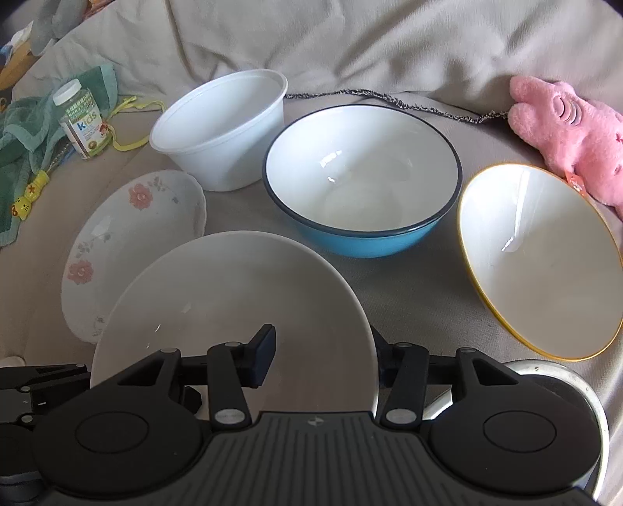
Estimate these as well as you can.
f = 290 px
distance camera to the tilted yellow-rimmed bowl near 541,257 (centimeters)	20.1
distance camera to the blue bowl near 362,175 (centimeters)	25.5
distance camera to the floral plate near 128,241 (centimeters)	26.9
distance camera to the plain grey-white bowl near 233,292 (centimeters)	16.0
distance camera to the spot at pixel 282,96 (centimeters)	22.2
distance camera to the spot at pixel 199,141 (centimeters)	30.4
